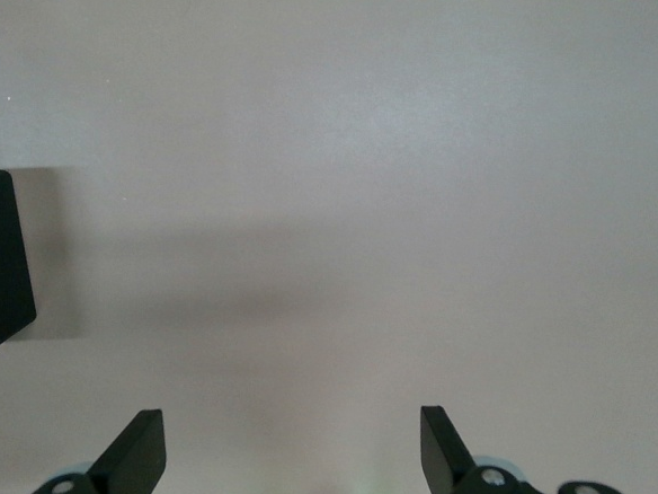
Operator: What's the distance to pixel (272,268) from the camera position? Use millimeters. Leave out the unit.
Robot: 628
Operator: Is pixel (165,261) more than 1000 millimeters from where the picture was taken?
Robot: no
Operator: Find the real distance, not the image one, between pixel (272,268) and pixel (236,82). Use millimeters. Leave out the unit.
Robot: 258
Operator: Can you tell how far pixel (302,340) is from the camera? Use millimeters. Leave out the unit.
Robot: 648
